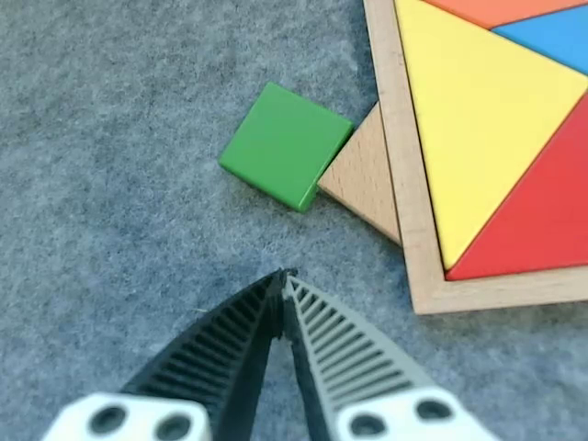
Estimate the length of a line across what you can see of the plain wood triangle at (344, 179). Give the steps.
True size ≈ 2.4 cm
Edge pixels: (318, 184), (389, 173)
Apparent size = √((389 - 318)² + (184 - 173)²) = 72 px
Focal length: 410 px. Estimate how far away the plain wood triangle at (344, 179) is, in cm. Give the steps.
Depth = focal length · true size / apparent size = 410 · 2.4 / 72 = 13.7 cm
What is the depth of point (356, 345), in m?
0.094
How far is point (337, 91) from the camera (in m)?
0.155
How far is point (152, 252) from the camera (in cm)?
16.4
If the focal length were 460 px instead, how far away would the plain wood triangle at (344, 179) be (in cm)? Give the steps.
Depth = focal length · true size / apparent size = 460 · 2.4 / 72 = 15.3 cm
